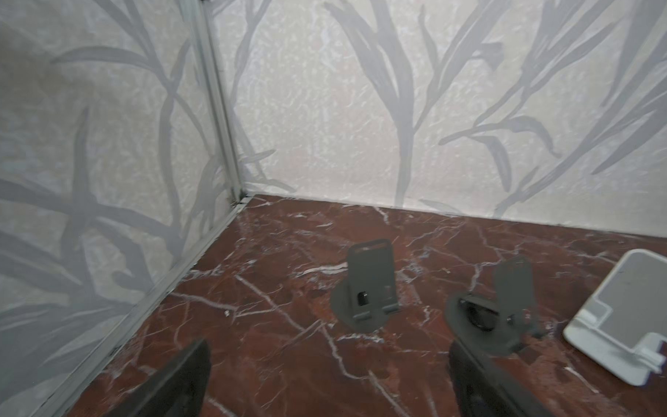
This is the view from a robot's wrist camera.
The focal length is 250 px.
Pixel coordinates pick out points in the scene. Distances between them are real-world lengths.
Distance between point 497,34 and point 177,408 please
approx. 54.4 centimeters
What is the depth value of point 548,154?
approx. 46.4 centimeters
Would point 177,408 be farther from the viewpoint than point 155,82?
no
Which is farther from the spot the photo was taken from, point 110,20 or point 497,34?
point 497,34
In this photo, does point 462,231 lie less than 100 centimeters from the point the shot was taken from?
yes
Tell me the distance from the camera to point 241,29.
approx. 44.9 centimeters
